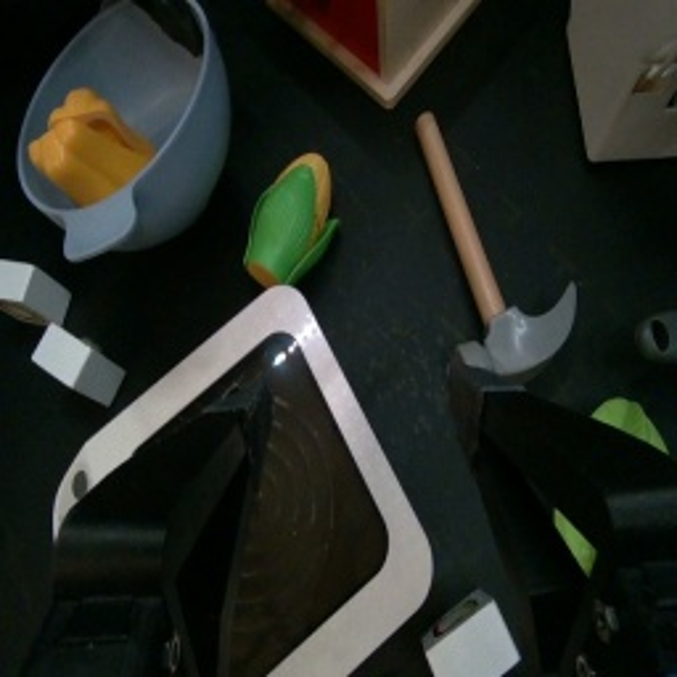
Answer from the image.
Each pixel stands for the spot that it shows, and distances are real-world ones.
how far apart the point at x=255, y=125 and the point at x=355, y=194
No need to be exact.

0.10 meters

how far apart the point at x=416, y=146 and the toy corn located at x=292, y=218
No need to be exact.

0.11 meters

how far apart the point at x=144, y=313 and the point at x=40, y=591
No need to be exact.

0.15 meters

how far apart the point at x=40, y=540 and the point at x=368, y=194
No need to be exact.

0.29 meters

Guess how far the toy corn located at x=292, y=218 is from the lens. No need to be exact.

0.27 meters

Tell me the distance from the viewpoint to the point at x=40, y=591. No need to be exact.

0.26 meters

Is the distance from the camera to the point at x=40, y=540 greater than the distance to the point at x=255, y=125? (yes/no)

No

